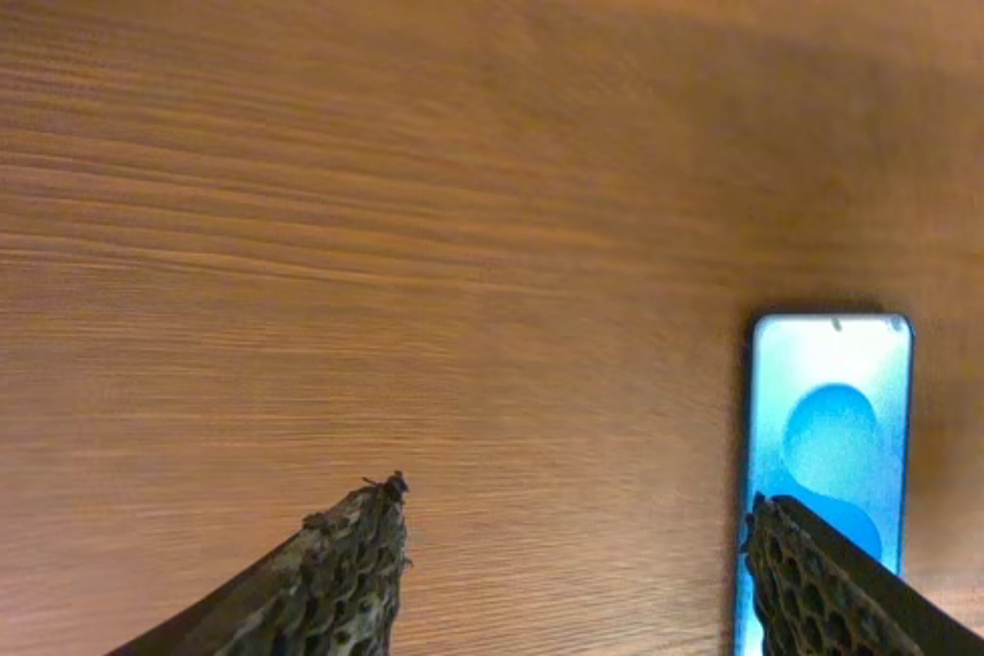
1. How much lateral travel brings the tool tip in line with the phone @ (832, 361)? Use a full sentence.
The left/right displacement of the phone relative to the tool tip is 9.7 centimetres right.
2. how far ahead of the gripper tips is the phone along its axis
Use a full sentence.
Counting only the direction the gripper points, the phone is ahead of the jaw tips by 15.2 centimetres.
